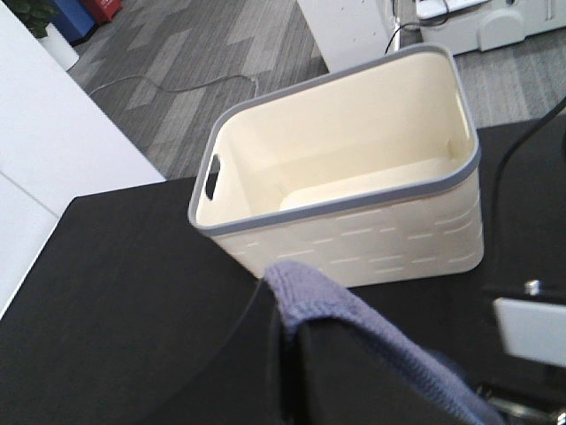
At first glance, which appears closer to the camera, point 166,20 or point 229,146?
point 229,146

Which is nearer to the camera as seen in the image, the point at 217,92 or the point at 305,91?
the point at 305,91

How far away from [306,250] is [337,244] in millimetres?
44

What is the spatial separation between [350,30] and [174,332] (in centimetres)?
180.5

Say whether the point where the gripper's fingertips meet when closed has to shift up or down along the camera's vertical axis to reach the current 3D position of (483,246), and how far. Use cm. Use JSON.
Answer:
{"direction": "down", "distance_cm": 3.9}

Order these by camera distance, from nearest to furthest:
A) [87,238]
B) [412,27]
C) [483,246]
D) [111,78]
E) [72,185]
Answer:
[483,246]
[87,238]
[72,185]
[412,27]
[111,78]

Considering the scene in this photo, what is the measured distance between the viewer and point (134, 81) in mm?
3441

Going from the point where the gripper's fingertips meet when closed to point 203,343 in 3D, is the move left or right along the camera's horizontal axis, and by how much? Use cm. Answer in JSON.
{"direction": "left", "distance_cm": 11.9}

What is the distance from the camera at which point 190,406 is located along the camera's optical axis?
0.207 ft

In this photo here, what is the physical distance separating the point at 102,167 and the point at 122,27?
3.54 metres

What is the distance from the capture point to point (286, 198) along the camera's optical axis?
0.84m

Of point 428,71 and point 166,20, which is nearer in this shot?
point 428,71

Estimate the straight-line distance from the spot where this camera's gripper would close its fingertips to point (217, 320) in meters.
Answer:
0.60

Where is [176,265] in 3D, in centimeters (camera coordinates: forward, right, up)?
(80.8, -19.4, -13.3)

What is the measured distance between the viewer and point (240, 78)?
276.6cm

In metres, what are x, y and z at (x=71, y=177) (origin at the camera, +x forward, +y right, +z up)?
(1.235, -0.590, 0.044)

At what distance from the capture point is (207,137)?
250.1 cm

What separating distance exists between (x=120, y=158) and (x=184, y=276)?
84.8 cm

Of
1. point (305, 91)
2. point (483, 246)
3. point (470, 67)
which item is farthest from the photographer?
point (470, 67)

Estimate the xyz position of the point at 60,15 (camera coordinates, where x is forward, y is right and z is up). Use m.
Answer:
(4.425, -2.215, 1.782)

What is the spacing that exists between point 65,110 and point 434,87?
1.08 metres

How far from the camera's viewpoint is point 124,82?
3526 mm

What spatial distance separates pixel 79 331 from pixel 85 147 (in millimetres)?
690

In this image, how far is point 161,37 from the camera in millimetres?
3779

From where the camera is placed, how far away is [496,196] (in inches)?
24.77

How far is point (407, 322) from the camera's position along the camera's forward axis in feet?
1.88

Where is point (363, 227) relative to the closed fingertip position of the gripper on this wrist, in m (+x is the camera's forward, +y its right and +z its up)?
(0.417, 0.101, -0.010)
